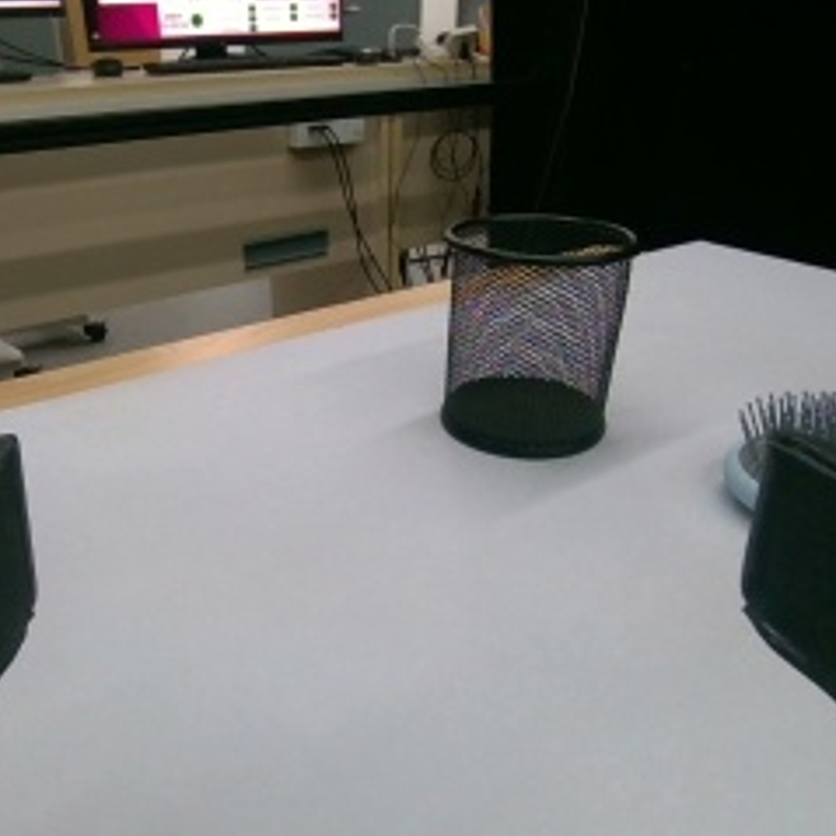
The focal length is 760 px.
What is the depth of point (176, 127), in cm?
114.9
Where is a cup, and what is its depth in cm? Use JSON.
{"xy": [536, 288], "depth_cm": 32.7}
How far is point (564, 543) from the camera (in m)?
0.303
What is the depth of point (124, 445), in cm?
39.0
